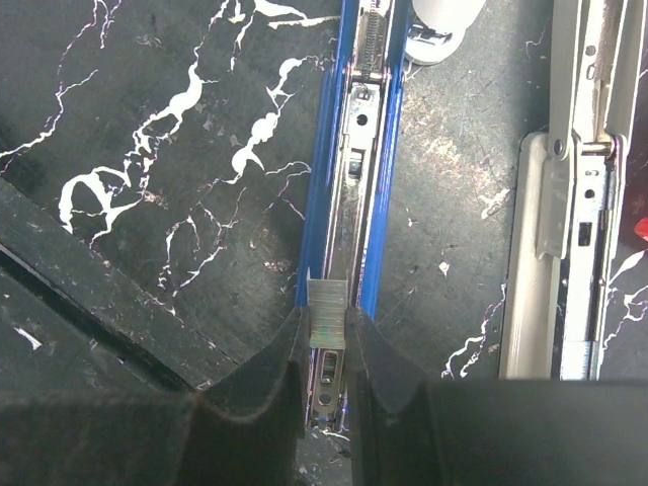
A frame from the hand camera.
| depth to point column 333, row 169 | 160 mm |
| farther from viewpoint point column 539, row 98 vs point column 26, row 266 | point column 26, row 266 |
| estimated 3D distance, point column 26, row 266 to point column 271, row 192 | 128 mm |
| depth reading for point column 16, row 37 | 180 mm |
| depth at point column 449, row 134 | 181 mm |
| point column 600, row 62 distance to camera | 158 mm |
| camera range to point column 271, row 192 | 188 mm |
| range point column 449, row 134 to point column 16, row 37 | 180 mm |
